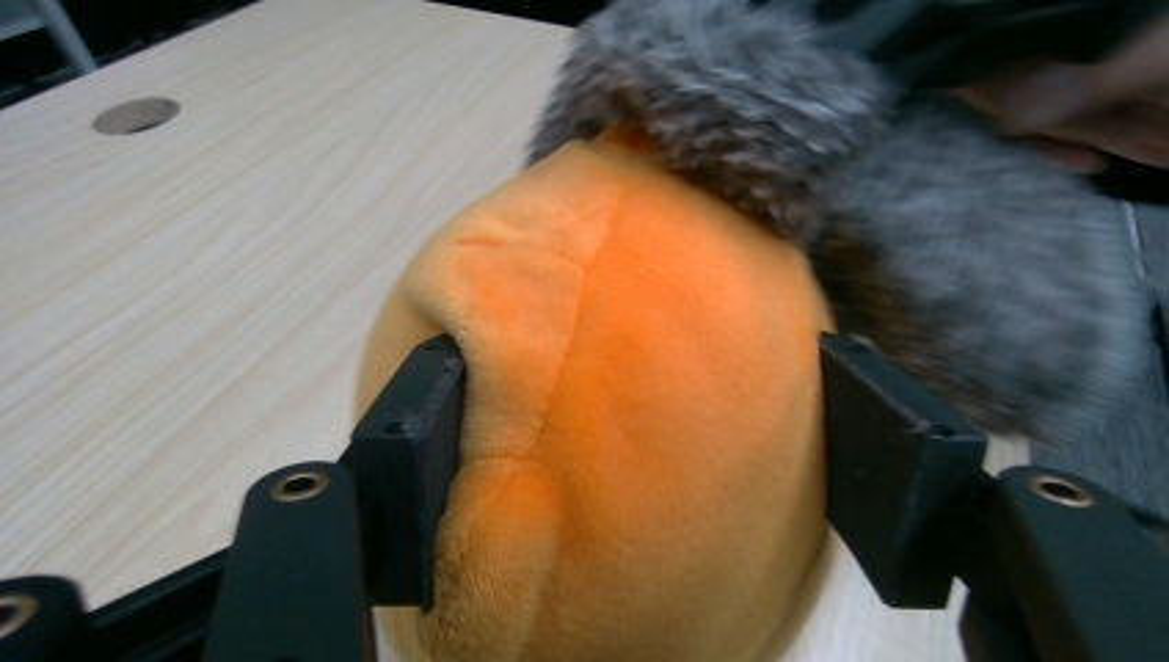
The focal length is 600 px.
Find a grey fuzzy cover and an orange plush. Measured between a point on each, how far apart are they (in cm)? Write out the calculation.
Grey fuzzy cover: at (969, 246), depth ≈ 12.5 cm
Orange plush: at (629, 310), depth ≈ 10.6 cm
Gap in the image plane ≈ 7.4 cm
Depth gap = 12.5 − 10.6 = 1.9 cm
Straight-line distance = √(gap in the image plane² + depth gap²) = √(7.4² + 1.9²) = 7.6 cm
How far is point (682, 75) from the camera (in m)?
0.11
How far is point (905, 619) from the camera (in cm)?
17.8
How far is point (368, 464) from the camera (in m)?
0.07
